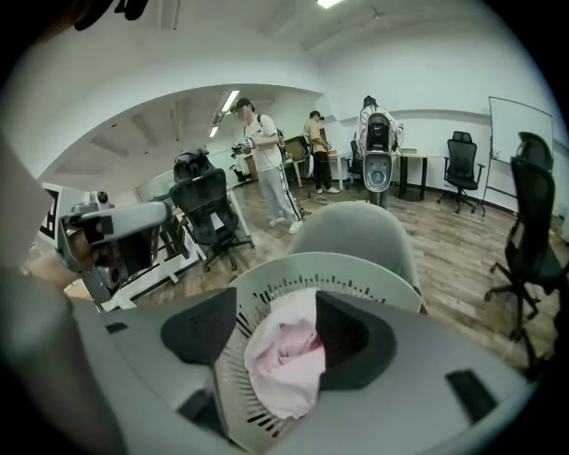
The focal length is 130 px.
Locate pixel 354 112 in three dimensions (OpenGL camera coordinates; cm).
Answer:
(144.0, 222.7, -193.8)

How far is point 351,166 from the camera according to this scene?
7.878 feet

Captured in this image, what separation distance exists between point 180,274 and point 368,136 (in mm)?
3013

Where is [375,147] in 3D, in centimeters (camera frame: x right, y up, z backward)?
(104.6, 87.7, -116.0)

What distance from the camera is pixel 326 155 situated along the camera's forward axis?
2.276 m

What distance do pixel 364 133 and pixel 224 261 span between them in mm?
2269

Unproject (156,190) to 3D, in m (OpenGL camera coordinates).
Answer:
(-6.142, 1.825, -5.203)

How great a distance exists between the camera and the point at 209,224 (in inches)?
48.91

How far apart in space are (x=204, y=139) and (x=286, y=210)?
5.774 metres

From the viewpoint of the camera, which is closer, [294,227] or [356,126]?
[294,227]

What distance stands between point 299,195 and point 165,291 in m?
2.936

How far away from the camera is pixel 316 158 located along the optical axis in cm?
233.5

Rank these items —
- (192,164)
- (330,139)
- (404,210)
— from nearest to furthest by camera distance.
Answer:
(192,164) → (404,210) → (330,139)

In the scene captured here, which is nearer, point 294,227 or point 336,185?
point 294,227

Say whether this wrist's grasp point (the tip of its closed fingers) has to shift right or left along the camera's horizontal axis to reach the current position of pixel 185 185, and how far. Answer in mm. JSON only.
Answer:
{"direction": "left", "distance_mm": 746}

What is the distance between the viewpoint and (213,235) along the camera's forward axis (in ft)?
4.230

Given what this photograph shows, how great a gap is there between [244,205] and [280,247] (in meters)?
2.211

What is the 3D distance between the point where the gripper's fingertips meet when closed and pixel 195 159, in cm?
111.5

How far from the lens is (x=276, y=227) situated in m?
2.041

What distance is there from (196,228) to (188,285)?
0.825 m

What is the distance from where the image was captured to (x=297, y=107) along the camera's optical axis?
2696mm

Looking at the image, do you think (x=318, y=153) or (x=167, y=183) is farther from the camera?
(x=167, y=183)

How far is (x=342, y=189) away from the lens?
2.531 meters

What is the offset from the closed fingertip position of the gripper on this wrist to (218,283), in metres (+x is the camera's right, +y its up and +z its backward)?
(-0.690, -0.581, -1.274)

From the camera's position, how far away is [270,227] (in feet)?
6.851

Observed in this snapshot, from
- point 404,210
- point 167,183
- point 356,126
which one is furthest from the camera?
point 167,183

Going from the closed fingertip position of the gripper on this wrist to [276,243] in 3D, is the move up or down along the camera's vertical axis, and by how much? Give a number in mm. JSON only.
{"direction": "down", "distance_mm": 153}
